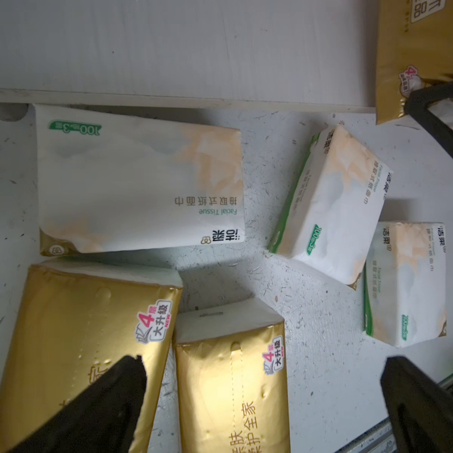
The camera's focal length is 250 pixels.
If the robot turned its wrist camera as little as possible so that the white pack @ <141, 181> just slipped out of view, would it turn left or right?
Right.
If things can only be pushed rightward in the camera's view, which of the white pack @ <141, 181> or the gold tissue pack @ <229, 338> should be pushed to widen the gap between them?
The gold tissue pack.
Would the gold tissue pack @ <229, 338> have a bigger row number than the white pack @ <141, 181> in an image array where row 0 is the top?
Yes.
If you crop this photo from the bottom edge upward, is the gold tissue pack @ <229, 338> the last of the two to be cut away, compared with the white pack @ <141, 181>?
No.
